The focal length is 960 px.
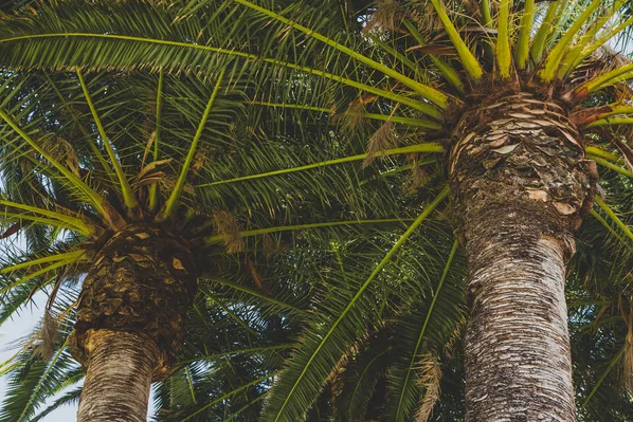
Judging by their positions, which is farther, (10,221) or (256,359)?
(256,359)

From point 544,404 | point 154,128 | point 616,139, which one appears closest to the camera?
point 544,404

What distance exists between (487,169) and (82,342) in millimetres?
3736

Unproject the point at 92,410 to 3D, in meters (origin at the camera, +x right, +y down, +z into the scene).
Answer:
(-1.71, 1.52, 7.32)

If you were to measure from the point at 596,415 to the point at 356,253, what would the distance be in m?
3.48

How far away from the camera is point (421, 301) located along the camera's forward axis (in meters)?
9.75

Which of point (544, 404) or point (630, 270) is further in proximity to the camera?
point (630, 270)

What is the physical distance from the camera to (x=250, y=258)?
1007cm

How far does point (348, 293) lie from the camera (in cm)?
928

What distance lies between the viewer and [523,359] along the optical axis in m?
5.54

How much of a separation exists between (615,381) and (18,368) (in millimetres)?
6945

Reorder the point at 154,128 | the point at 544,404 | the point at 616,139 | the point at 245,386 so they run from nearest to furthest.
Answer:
1. the point at 544,404
2. the point at 616,139
3. the point at 154,128
4. the point at 245,386

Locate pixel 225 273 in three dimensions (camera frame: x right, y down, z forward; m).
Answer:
(-0.92, 0.63, 9.74)

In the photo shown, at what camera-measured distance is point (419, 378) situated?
9798 millimetres

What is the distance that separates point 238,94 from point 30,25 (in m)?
1.90

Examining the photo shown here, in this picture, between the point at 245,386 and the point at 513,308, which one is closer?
the point at 513,308

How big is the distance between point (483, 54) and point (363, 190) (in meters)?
1.98

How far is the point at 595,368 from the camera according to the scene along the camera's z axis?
10790 millimetres

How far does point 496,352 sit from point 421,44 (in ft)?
10.1

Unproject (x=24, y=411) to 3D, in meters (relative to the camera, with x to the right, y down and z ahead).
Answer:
(-3.38, 2.33, 11.14)

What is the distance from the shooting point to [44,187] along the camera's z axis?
30.4 ft

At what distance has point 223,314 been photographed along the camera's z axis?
1114cm

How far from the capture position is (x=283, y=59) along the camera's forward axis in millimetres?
8023
